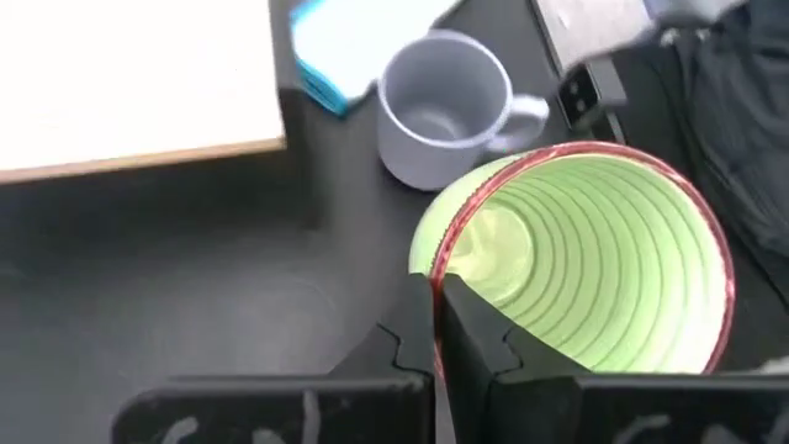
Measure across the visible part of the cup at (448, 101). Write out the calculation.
True span ≈ 8.9 cm
Edge pixels: (417, 41), (478, 158)
Span in the image = √((478 − 417)² + (158 − 41)²) = 132 px
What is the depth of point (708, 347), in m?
0.115
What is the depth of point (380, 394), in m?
0.035
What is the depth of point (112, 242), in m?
0.302
